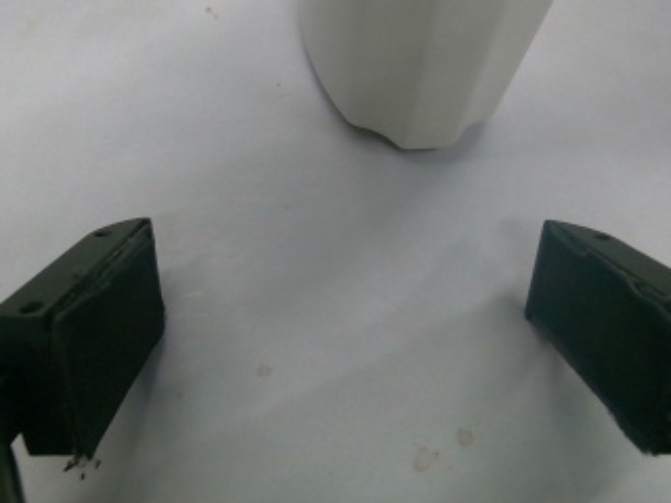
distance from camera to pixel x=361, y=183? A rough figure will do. About 12 cm.
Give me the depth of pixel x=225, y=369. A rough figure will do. About 10 cm.
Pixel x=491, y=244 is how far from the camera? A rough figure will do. About 11 cm.
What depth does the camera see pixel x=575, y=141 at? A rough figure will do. About 13 cm.
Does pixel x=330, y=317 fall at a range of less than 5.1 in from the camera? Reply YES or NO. YES.
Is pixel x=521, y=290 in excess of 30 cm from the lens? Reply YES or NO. NO.
